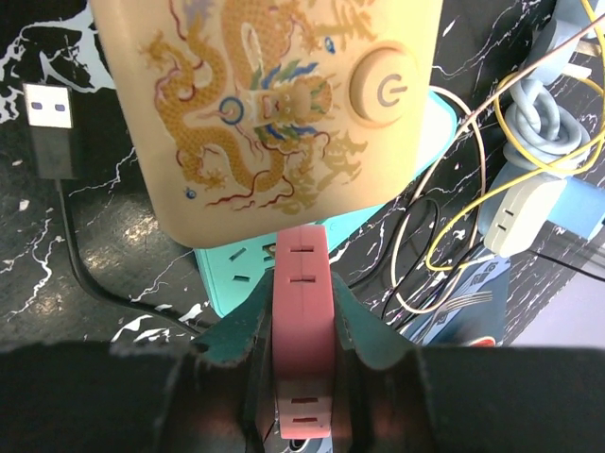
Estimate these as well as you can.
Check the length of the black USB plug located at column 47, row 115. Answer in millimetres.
Approximately 29 millimetres.

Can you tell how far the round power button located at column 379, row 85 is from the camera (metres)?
I'd estimate 0.069 metres.

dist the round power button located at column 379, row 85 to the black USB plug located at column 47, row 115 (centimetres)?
About 10.5 centimetres apart.

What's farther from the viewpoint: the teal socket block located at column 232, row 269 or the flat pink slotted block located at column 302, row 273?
My answer is the teal socket block.

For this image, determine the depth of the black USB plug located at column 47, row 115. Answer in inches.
About 4.5 inches from the camera.

